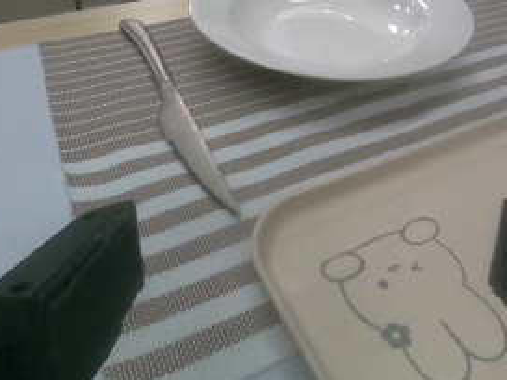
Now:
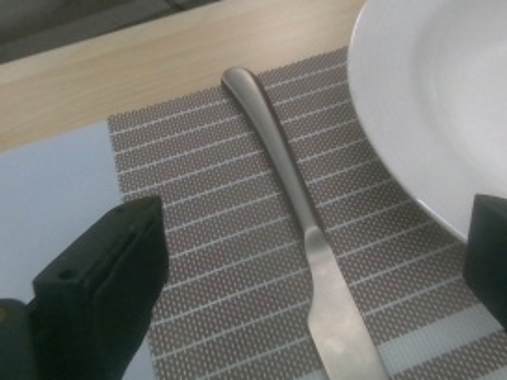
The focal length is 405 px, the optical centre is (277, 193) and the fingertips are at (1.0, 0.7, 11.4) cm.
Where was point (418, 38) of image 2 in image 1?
[235, 0]
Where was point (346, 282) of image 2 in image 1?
[186, 104]
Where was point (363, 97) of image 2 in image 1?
[200, 22]
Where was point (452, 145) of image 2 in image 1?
[255, 43]
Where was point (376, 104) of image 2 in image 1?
[208, 25]
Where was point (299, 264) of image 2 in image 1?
[157, 99]
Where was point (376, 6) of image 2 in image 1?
out of view
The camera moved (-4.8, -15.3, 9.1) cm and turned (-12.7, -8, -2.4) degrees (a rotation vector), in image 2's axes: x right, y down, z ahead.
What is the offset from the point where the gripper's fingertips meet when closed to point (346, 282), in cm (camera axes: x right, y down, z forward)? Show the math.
Match in image 1: (186, 104)
Lens distortion: small
With the camera's turn undone = (186, 104) rotated by (12.7, 8, 2.4) degrees = (245, 4)
Parallax in y = 4 - 282 = -278 px
Pixels from centre = 4 - 193 = -189 px
Depth = (focal length * move down - pixels from centre * move ahead) / parallax = (405 * (-15.3) - (-189) * 9.1) / (-278) = (-6196.5 - (-1719.9)) / (-278) = -4476.6 / (-278) = 16.1 cm
Right of the camera = (x - centre x) * depth / focal length = (346 - 277) * 16.1 / 405 = 2.7 cm
Down from the camera = (y - centre y) * depth / focal length = (282 - 193) * 16.1 / 405 = 3.5 cm
From the fingertips = (right, down, depth) - fingertips = (2.7, 3.5, 16.1) - (1.0, 0.7, 11.4) = (1.7, 2.8, 4.7) cm
Between the fingers? no
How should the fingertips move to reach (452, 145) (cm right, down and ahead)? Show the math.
Match in image 1: (255, 43)
Lens distortion: small
With the camera's turn undone = (255, 43) rotated by (12.7, 8, 2.4) degrees = (322, -71)
Parallax in y = -71 - 145 = -216 px
Pixels from centre = -71 - 193 = -264 px
Depth = (focal length * move down - pixels from centre * move ahead) / parallax = (405 * (-15.3) - (-264) * 9.1) / (-216) = (-6196.5 - (-2402.4)) / (-216) = -3794.1 / (-216) = 17.6 cm
Right of the camera = (x - centre x) * depth / focal length = (452 - 277) * 17.6 / 405 = 7.6 cm
Down from the camera = (y - centre y) * depth / focal length = (145 - 193) * 17.6 / 405 = -2.1 cm
From the fingertips = (right, down, depth) - fingertips = (7.6, -2.1, 17.6) - (1.0, 0.7, 11.4) = (6.6, -2.8, 6.2) cm
Between the fingers? no
